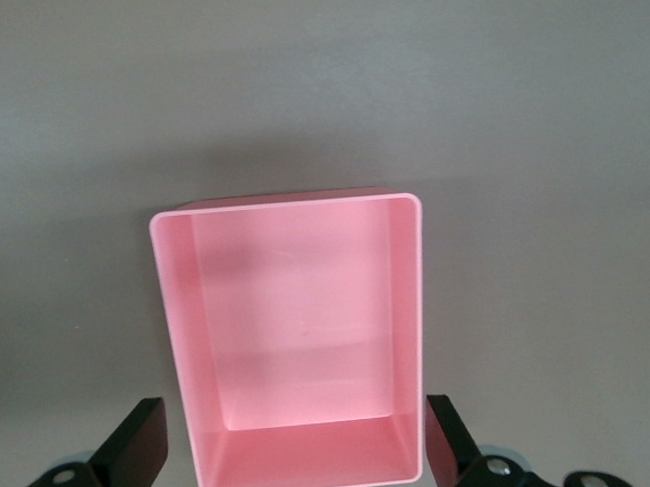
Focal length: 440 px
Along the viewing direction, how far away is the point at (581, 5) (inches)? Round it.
18 in.
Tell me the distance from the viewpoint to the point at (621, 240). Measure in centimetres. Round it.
52 cm.
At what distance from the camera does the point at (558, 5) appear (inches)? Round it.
17 in.
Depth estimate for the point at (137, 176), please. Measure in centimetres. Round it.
47 cm.
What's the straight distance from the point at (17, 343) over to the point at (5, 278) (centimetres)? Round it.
8 cm.
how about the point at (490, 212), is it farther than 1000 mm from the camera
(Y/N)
N.
